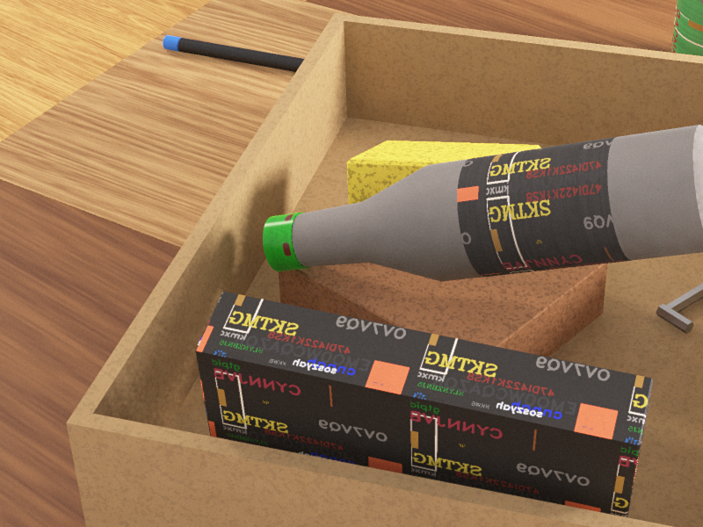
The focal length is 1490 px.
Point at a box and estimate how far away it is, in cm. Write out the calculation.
Pixel: (422, 404)
Opposite edges: (197, 359), (640, 446)
Size in pixels = sqrt((640 - 197)^2 + (446 - 359)^2) = 451 px
True size: about 18.7 cm
Distance from the camera = focal length * true size / size in pixels = 1490 * 18.7 / 451 = 61.8 cm
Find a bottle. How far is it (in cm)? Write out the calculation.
Pixel: (515, 212)
Opposite edges: (479, 157), (493, 275)
Size in pixels = sqrt((493 - 479)^2 + (275 - 157)^2) = 119 px
True size: about 5.9 cm
Distance from the camera = focal length * true size / size in pixels = 1490 * 5.9 / 119 = 73.9 cm
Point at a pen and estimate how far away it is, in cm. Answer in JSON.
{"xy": [232, 53], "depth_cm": 106.3}
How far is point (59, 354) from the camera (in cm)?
81.5
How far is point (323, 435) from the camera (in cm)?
64.6
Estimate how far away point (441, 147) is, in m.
0.84
